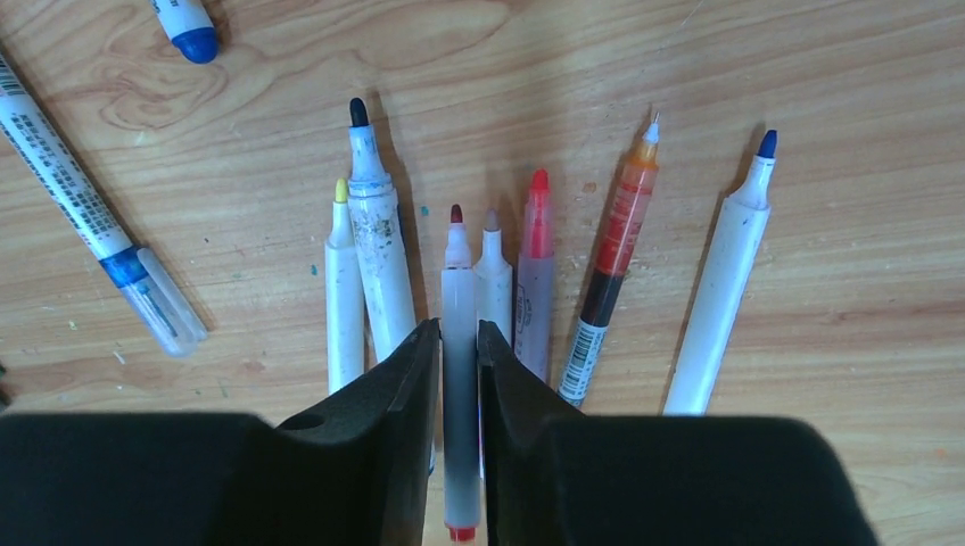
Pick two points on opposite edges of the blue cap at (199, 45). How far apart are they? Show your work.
Physical size: about 1.0 cm
Edge pixels: (179, 49), (217, 43)
Size in pixels = sqrt((217 - 179)^2 + (49 - 43)^2) = 38 px
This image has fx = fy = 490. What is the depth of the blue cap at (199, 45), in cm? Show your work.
Distance from the camera = focal length * physical size / size in pixels = 490 * 1.0 / 38 = 12.9 cm
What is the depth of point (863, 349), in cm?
15.9
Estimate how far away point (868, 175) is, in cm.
13.7
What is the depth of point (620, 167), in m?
0.143
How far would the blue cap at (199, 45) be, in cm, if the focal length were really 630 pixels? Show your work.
Distance from the camera = focal length * physical size / size in pixels = 630 * 1.0 / 38 = 16.6 cm
